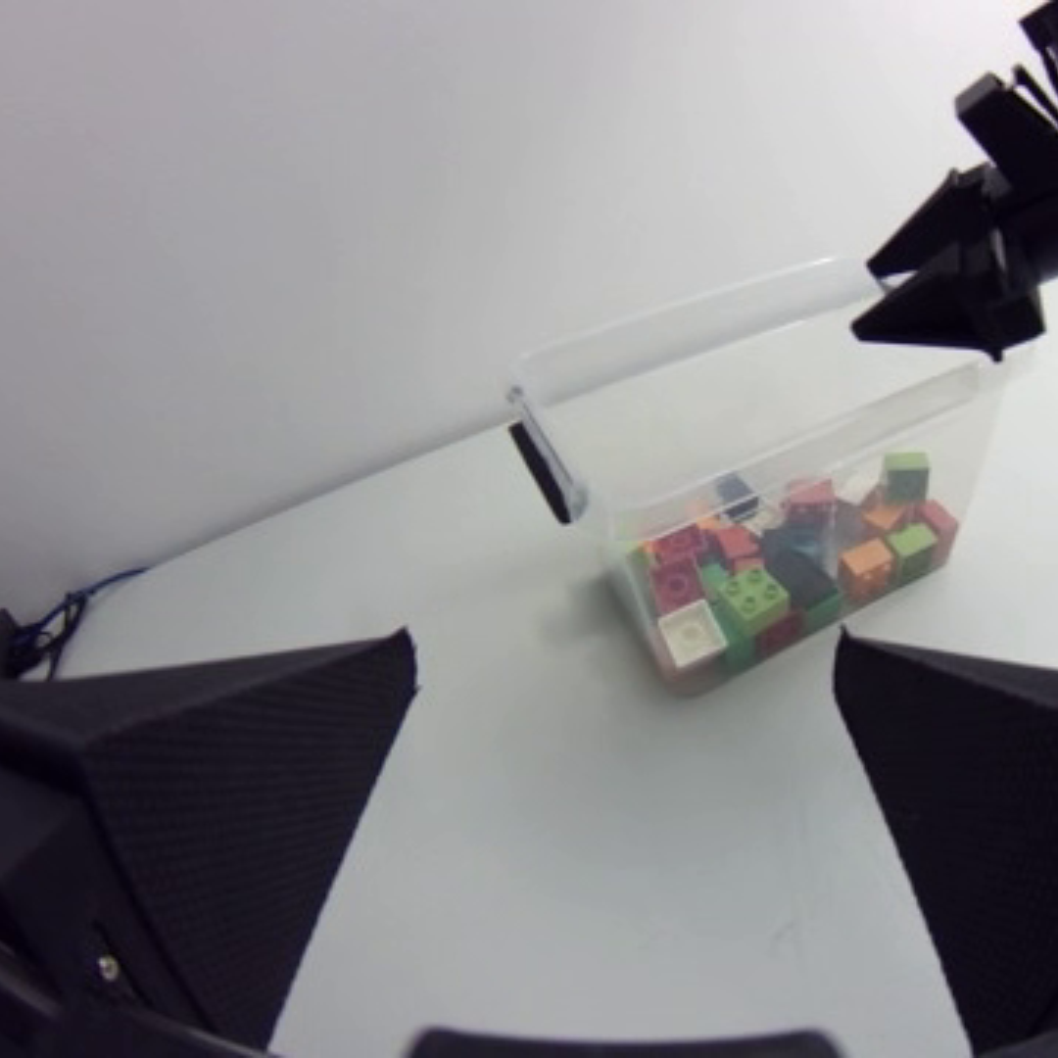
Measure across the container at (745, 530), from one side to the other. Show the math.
Actual size ≈ 23.0 cm
Opposite edges: (714, 293), (842, 615)
Size in pixels = √((842 − 714)² + (615 − 293)²) = 347 px
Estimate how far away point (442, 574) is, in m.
0.528
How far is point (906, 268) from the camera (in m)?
0.350
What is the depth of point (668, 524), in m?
0.277
